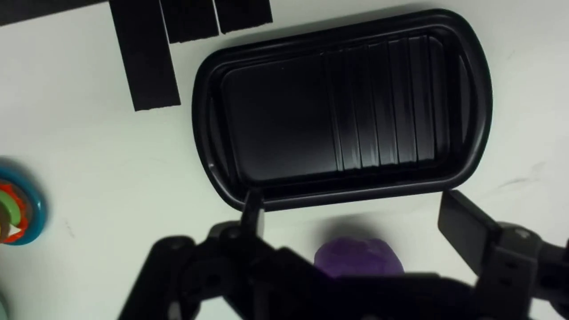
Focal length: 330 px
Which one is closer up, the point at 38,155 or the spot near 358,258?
spot near 358,258
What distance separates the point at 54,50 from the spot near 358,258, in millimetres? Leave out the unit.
360
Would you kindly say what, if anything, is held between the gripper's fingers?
Nothing appears to be held.
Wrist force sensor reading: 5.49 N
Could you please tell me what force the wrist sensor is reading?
5.49 N
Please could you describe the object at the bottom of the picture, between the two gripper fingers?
A rounded purple object.
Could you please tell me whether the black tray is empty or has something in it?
It is empty.
